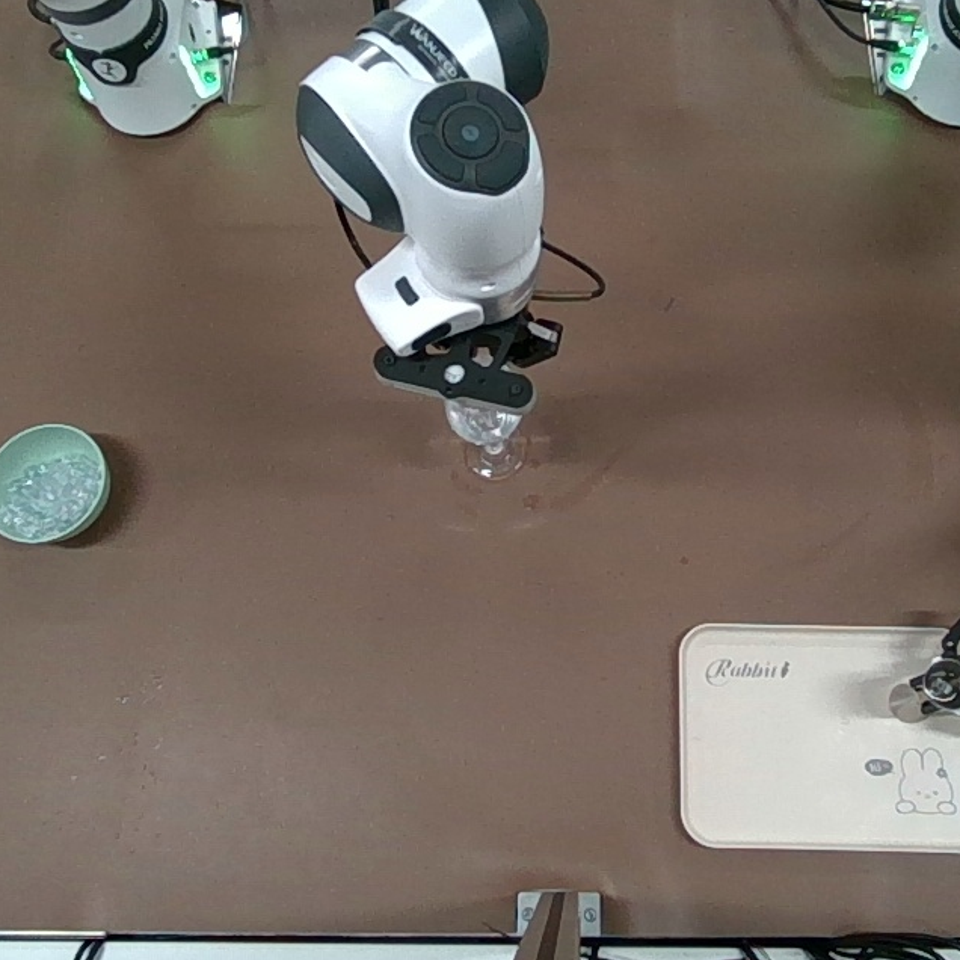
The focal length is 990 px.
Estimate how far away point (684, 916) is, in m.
0.959
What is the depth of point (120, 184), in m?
1.274
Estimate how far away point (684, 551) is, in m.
1.088
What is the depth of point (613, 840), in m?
0.984
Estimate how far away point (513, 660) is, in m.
1.053
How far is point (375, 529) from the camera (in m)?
1.107
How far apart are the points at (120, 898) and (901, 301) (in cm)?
106.6
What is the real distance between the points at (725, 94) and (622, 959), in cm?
102.4
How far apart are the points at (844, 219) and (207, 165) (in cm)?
81.2
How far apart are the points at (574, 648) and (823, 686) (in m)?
0.261
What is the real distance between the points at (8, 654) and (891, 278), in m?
1.084
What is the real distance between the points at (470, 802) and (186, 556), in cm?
41.1
